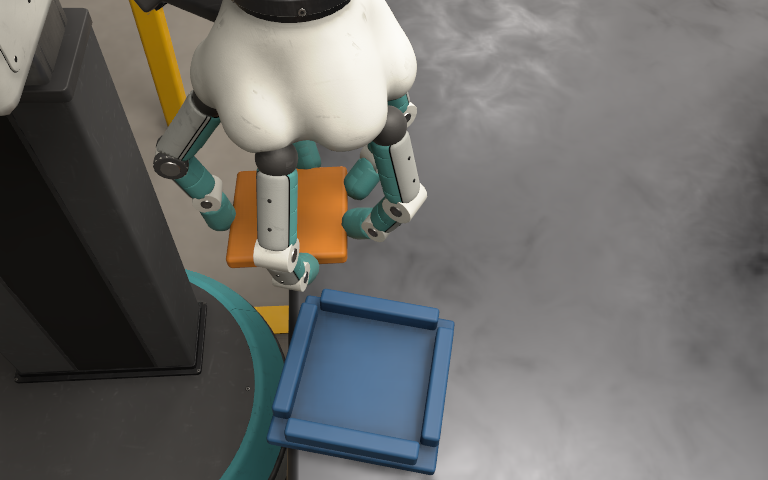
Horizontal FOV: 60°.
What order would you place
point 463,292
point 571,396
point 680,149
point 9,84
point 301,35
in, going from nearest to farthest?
point 301,35 → point 9,84 → point 571,396 → point 463,292 → point 680,149

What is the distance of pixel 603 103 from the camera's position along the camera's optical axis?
2.466ft

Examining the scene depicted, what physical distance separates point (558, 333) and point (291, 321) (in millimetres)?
232

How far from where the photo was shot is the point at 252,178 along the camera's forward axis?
0.42 meters

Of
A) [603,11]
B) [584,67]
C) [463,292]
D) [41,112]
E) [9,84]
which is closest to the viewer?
[9,84]

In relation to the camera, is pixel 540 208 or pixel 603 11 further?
pixel 603 11

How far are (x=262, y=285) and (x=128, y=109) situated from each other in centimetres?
71.4

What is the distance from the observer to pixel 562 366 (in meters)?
0.56

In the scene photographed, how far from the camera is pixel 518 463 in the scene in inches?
20.29

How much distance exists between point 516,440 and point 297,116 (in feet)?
1.14

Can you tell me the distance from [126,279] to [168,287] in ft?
0.30

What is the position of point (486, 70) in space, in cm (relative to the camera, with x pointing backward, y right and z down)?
(-77.5, 11.8, -19.6)

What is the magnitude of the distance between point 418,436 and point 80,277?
588 mm

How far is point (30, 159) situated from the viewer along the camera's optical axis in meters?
0.70

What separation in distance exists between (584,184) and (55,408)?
36.85 inches

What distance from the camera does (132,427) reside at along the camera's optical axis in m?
1.11

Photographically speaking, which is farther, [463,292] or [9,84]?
[463,292]

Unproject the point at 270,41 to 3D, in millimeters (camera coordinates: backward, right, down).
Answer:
(-271, -46, -80)

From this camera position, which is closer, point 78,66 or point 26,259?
point 78,66

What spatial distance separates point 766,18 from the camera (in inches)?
33.71

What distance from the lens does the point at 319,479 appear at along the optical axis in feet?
1.65

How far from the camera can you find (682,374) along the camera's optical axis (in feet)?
1.85

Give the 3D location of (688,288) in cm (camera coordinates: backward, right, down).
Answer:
(-61.4, 27.9, 4.4)
